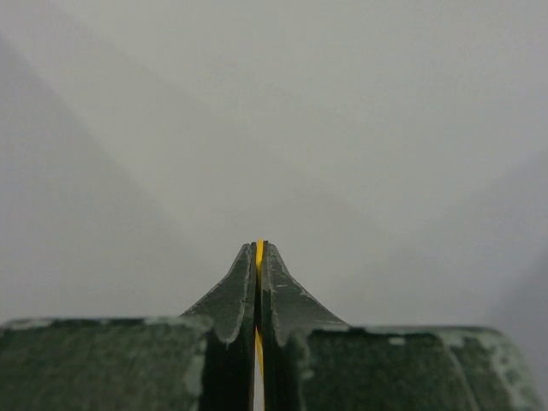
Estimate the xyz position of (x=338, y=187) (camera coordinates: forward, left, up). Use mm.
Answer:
(499, -86, 24)

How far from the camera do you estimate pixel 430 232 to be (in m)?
0.487

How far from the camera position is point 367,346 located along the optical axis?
3.3cm

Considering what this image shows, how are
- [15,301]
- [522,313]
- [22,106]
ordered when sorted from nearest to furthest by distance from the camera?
[22,106] → [522,313] → [15,301]

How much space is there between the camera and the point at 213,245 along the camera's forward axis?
522 mm

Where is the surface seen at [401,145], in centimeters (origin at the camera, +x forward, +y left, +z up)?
(47.9, -16.4, 7.7)

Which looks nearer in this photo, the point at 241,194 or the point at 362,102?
the point at 362,102

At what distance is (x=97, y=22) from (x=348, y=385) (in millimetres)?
498

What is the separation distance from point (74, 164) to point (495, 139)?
53.1cm

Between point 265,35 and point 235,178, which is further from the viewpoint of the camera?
point 235,178

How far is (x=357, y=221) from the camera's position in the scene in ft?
1.646

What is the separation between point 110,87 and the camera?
444 millimetres

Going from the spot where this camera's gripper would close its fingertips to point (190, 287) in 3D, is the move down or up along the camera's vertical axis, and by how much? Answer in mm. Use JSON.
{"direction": "down", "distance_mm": 99}

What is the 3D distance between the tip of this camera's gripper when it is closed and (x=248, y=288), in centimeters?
4.9

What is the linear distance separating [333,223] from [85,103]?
352 mm

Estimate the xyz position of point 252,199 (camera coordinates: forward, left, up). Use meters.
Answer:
(0.511, 0.031, 0.008)

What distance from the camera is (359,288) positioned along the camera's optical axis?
0.513 metres

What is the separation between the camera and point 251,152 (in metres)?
0.498

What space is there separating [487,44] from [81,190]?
21.18 inches

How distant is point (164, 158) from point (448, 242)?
387mm

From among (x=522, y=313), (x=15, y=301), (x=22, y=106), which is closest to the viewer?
(x=22, y=106)

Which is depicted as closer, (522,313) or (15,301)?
(522,313)

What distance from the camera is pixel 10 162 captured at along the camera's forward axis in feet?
1.465

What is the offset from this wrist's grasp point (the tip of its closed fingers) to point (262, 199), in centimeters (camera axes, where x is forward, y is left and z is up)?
(36.2, 1.0, 2.9)

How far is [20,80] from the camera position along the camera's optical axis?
1.386 feet

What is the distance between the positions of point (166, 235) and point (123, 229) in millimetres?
58

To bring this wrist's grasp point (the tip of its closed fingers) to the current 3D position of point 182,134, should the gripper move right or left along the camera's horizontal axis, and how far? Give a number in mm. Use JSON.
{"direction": "left", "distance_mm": 113}
